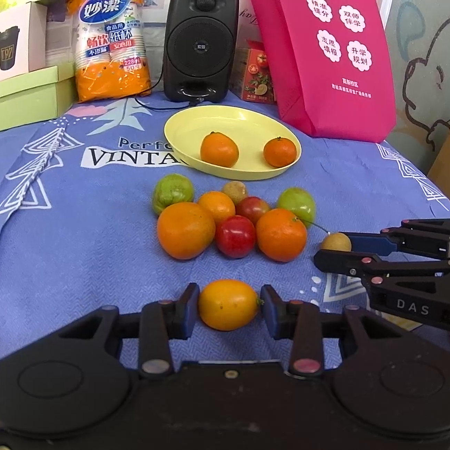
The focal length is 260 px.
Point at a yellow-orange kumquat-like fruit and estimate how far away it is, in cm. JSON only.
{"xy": [228, 305], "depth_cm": 13.5}
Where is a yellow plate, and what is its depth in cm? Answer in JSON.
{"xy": [186, 128], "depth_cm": 34.4}
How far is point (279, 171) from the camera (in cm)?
29.0
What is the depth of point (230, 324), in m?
0.138
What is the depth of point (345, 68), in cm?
40.3
